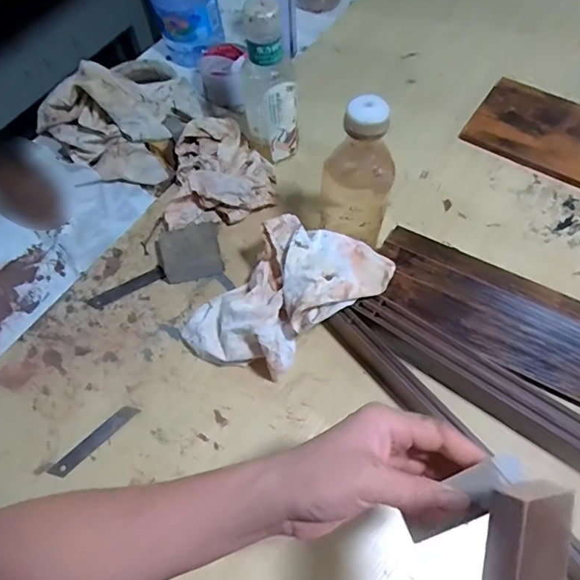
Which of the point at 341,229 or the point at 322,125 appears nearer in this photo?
the point at 341,229

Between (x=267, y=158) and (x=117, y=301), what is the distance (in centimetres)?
27.6

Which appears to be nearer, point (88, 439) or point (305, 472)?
point (305, 472)

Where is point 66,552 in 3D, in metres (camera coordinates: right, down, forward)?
(-0.135, 0.159, 0.289)

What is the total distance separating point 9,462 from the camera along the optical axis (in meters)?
0.49

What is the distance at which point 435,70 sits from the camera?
28.99 inches

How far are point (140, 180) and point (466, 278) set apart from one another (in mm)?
452

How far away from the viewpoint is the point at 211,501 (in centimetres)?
29.7

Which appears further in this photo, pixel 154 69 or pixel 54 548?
pixel 154 69

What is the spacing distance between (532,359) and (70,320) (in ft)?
1.68

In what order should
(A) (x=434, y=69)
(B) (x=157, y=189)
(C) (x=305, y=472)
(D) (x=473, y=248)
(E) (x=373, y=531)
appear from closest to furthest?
(C) (x=305, y=472) → (E) (x=373, y=531) → (D) (x=473, y=248) → (B) (x=157, y=189) → (A) (x=434, y=69)

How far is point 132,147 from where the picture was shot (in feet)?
2.15

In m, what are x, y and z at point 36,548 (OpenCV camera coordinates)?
(-0.152, 0.155, 0.287)

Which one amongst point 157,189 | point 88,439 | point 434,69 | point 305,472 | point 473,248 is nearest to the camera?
point 305,472

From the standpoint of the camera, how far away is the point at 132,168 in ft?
2.20

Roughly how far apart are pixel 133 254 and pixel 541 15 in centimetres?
73.6

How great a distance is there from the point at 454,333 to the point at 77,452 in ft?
1.36

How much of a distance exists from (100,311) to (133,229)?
4.68 inches

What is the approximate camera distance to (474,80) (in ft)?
2.36

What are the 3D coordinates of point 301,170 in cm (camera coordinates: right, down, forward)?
(1.6, -16.6, 67.5)

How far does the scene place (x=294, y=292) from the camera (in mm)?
512

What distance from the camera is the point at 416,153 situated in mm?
674

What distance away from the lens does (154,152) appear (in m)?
0.68
